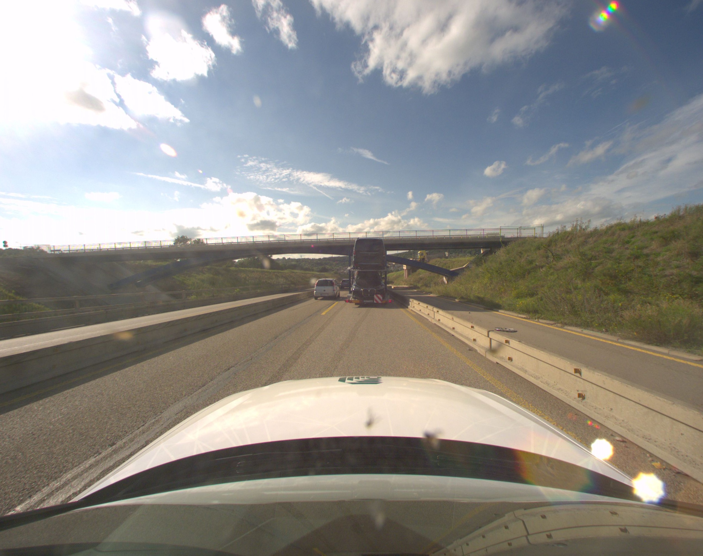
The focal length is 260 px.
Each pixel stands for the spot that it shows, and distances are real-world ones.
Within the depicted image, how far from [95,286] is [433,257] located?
7077 centimetres

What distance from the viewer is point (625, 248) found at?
13422 millimetres

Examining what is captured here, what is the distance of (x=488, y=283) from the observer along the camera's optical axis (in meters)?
18.9

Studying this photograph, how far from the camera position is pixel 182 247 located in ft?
144

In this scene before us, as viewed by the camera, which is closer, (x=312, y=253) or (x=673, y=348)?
(x=673, y=348)

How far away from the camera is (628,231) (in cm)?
1500

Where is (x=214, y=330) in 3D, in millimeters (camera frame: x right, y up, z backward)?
(-4260, -1600, -7870)

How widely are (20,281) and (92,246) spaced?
879 cm

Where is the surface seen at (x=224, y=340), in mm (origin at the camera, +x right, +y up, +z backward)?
(-3386, -1604, -6737)

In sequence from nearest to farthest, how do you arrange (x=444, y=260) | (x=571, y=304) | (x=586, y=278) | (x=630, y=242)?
(x=571, y=304) < (x=586, y=278) < (x=630, y=242) < (x=444, y=260)

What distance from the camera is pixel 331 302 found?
17664 mm

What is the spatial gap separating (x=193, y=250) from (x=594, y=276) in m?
46.1

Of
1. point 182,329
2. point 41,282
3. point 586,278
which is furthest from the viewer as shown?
point 41,282

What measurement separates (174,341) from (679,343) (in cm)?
1124

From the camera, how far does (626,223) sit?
16.2 metres

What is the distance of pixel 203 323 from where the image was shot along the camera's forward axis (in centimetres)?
803

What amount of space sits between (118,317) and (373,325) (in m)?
12.9

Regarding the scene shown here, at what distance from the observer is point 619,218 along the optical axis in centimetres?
1638

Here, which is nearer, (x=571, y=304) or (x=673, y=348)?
(x=673, y=348)

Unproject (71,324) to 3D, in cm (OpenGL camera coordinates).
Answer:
(-1164, -192, -1076)

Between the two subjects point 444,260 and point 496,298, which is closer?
point 496,298

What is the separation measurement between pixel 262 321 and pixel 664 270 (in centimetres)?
1514

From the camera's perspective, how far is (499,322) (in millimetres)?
8755
